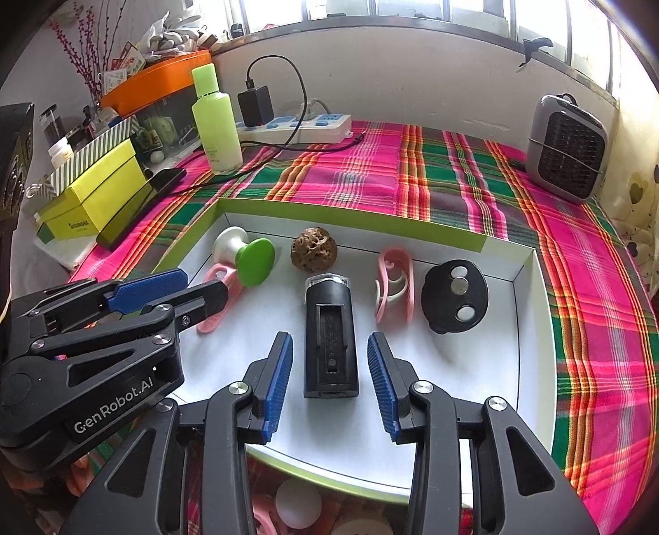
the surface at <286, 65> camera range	394 mm
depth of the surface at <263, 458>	75 mm
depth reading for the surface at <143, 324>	79 mm
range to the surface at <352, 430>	109 mm
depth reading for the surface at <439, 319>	131 mm
